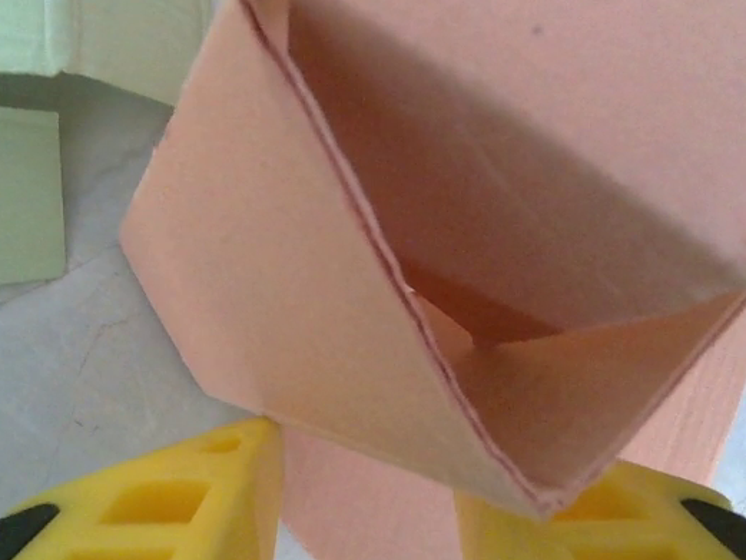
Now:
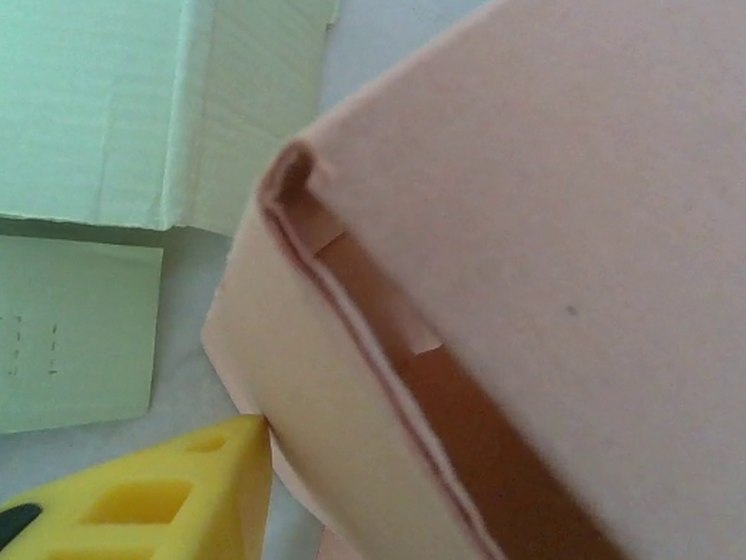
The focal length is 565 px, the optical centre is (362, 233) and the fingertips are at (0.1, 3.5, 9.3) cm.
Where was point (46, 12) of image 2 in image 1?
out of view
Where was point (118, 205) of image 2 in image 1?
out of view
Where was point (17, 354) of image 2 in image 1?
out of view
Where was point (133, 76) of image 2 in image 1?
out of view
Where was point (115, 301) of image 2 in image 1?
[16, 159]
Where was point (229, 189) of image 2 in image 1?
[115, 42]
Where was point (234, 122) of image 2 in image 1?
out of view
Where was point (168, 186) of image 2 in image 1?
[50, 33]
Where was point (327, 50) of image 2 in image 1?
out of view
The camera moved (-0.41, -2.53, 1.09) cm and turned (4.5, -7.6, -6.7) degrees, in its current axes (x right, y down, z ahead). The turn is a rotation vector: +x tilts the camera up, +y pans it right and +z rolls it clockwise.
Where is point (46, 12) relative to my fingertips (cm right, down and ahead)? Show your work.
Match in image 1: out of view, so can't triangulate
Depth by eye ~ 10.2 cm
Right of the camera = (x - centre x) * depth / focal length = (46 - 362) * 10.2 / 565 = -5.7 cm
Down from the camera = (y - centre y) * depth / focal length = (12 - 233) * 10.2 / 565 = -4.0 cm
Offset = (right, down, depth) - fingertips = (-5.7, -4.0, 10.2) - (0.1, 3.5, 9.3) = (-5.8, -7.5, 0.9) cm
If I closed now, would that point be between the fingertips? no
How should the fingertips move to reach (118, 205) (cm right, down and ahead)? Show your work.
Match in image 1: out of view, so can't triangulate
Depth by eye ~ 9.7 cm
Right of the camera = (x - centre x) * depth / focal length = (118 - 362) * 9.7 / 565 = -4.2 cm
Down from the camera = (y - centre y) * depth / focal length = (205 - 233) * 9.7 / 565 = -0.5 cm
Offset = (right, down, depth) - fingertips = (-4.2, -0.5, 9.7) - (0.1, 3.5, 9.3) = (-4.3, -4.0, 0.4) cm
If I closed now, would that point be between the fingertips? no
